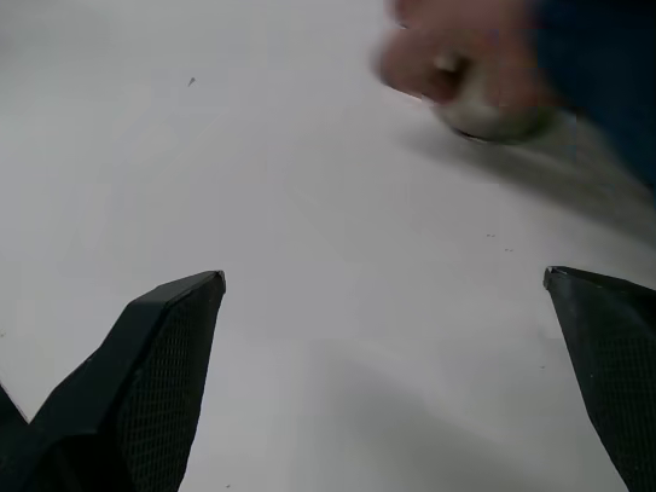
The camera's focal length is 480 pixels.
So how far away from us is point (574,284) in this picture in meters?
0.093
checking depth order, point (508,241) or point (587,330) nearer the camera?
point (587,330)
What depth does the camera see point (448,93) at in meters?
0.204
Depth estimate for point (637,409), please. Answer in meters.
0.072
